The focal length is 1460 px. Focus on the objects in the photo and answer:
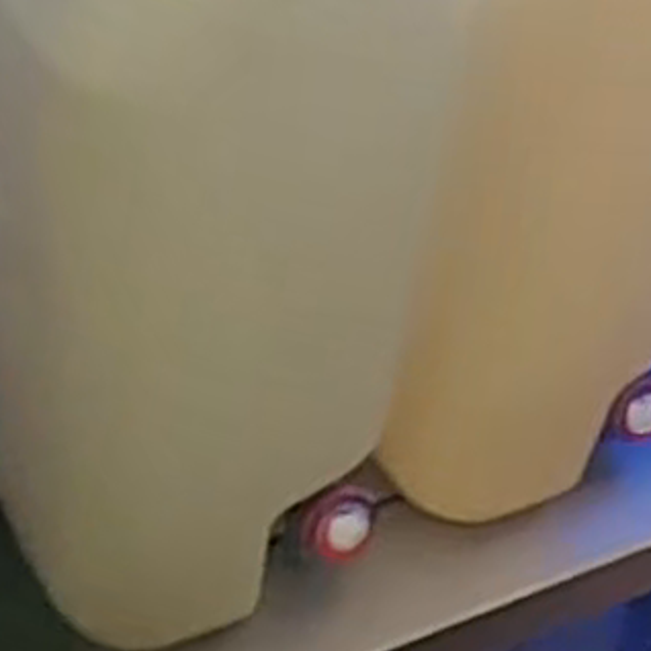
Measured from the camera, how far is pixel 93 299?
1.883 ft

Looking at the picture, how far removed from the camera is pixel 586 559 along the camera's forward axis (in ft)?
2.673

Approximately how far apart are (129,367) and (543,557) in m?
0.308

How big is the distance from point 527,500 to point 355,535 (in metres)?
0.116

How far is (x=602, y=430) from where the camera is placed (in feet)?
2.593

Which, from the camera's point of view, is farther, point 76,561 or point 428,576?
point 428,576

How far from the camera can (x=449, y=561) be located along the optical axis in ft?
2.613

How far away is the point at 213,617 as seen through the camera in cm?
70.5

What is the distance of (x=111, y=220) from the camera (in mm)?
531

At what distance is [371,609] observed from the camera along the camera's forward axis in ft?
2.576

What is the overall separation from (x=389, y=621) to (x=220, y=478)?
171 mm

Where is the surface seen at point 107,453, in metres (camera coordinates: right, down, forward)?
(-0.096, 0.057, 0.641)

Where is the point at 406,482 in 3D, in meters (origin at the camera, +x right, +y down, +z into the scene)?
(0.041, 0.081, 0.771)

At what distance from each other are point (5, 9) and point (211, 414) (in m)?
0.214

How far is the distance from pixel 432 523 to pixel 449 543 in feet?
0.052

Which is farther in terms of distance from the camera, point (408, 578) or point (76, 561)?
point (408, 578)

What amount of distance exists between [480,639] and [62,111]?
40.9 cm

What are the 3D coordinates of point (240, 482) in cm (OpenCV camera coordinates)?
(-4.0, 7.2, 67.7)

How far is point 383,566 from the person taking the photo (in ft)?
2.574

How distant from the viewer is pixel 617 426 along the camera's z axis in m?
0.810
